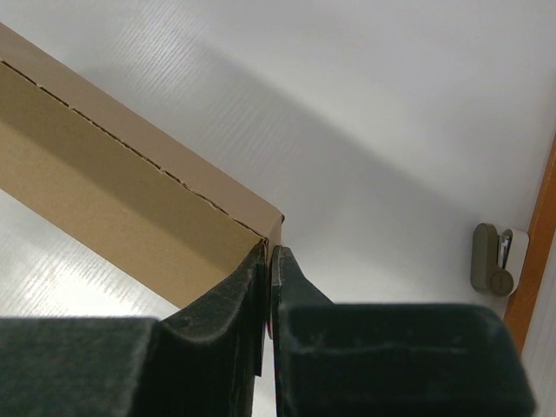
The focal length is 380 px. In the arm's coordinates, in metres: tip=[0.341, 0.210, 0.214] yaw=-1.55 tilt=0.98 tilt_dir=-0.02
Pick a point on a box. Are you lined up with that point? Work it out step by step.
Box: pixel (85, 174)
Going straight down, the gripper lands at: (269, 251)
Offset right in the picture ~ -0.096 m
Offset up in the picture ~ 0.041 m
Picture right, in the arm's axes = (cos(yaw), sin(yaw)) = (cos(-1.55), sin(-1.55)) = (0.021, -1.000)
Picture up, in the arm's axes = (-sin(yaw), cos(yaw)) = (1.000, 0.021)
Move = offset right * picture right + offset up * picture up = -0.096 * (0.021, -1.000) + 0.041 * (1.000, 0.021) = (0.039, 0.097) m
New position = tip + move = (0.341, 0.210) + (0.039, 0.097) = (0.380, 0.307) m
Length of the move = sqrt(0.039**2 + 0.097**2) = 0.105 m
Lined up (within 0.02 m)? 0.105 >= 0.02, so no
